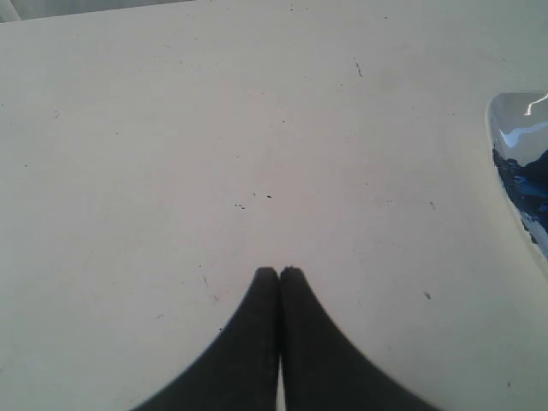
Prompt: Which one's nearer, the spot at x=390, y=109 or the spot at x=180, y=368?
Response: spot at x=180, y=368

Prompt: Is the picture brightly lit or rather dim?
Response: Rather dim and muted

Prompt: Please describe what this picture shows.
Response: A dark gripper points over a pale, mostly empty surface with small dark marks, and part of a clear container with something dark blue in it shows at the right edge.

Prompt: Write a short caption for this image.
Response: Gripper above a scuffed pale surface

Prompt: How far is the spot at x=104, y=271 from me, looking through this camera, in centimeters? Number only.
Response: 27.5

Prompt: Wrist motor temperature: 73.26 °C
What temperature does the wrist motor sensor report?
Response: 73.26 °C

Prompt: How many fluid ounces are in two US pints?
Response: 32 fluid ounces

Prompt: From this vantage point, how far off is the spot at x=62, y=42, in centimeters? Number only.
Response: 51.2

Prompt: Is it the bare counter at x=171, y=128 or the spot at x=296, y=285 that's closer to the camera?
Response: spot at x=296, y=285

